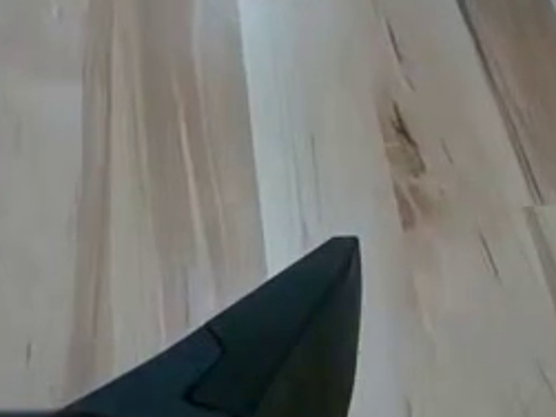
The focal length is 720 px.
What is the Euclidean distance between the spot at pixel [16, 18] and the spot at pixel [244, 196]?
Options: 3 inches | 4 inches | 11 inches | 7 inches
4 inches
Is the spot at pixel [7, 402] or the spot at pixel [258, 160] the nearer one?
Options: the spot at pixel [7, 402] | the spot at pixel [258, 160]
the spot at pixel [7, 402]
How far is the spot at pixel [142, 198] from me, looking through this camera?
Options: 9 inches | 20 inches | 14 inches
9 inches
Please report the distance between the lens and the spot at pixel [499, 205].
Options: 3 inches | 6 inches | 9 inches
9 inches
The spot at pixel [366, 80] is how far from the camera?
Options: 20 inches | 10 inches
10 inches
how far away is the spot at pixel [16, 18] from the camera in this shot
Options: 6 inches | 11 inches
11 inches
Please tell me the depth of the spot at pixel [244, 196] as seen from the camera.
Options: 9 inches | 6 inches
9 inches
